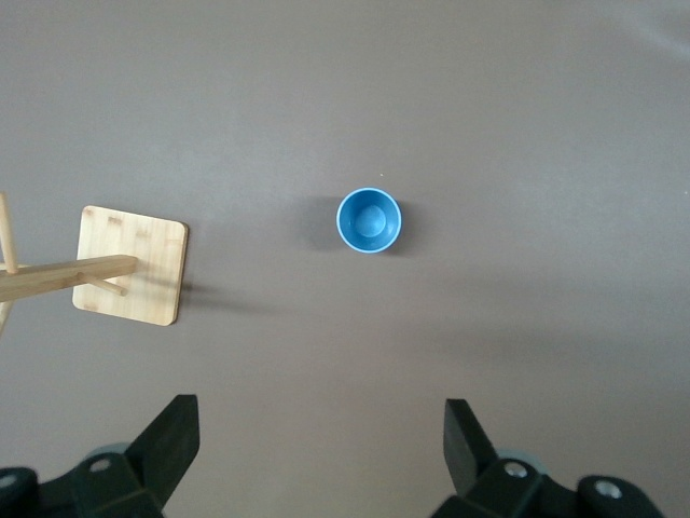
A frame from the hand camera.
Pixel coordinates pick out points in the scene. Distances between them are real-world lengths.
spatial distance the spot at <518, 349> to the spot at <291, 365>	341 mm
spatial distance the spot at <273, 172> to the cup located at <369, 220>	158 mm
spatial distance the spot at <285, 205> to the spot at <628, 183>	494 mm
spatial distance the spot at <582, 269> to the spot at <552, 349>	125 mm
